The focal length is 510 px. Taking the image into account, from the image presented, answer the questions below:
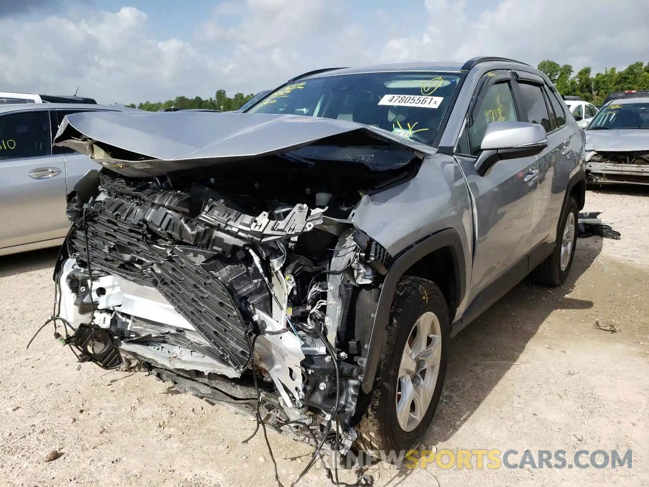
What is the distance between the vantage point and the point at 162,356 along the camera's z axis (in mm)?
2275

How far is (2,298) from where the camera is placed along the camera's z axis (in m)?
4.53

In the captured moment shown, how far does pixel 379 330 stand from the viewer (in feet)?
6.66

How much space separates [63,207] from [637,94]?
13.0 m

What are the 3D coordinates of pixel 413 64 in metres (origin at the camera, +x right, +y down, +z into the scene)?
(0.59, -1.19, 3.41)

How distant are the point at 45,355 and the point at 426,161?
9.44ft

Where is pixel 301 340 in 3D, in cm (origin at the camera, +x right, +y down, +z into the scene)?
(-9, 38, 198)

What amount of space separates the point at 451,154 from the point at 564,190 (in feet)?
6.47

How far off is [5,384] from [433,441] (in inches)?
102

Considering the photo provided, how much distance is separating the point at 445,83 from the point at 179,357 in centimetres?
217

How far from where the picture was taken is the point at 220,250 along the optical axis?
203 centimetres

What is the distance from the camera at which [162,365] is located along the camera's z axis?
94.6 inches

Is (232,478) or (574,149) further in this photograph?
(574,149)

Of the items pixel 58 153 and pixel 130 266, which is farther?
pixel 58 153

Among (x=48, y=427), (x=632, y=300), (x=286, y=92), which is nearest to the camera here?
(x=48, y=427)

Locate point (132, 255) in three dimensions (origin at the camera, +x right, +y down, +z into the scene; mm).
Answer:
(-863, 54, 2301)

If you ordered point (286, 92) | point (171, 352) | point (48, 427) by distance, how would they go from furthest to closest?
point (286, 92), point (48, 427), point (171, 352)

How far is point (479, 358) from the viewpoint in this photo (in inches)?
139

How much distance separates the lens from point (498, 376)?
10.8 ft

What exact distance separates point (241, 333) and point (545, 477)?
1.62 metres

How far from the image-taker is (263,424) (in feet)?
7.04

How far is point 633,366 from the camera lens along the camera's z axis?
3424 mm
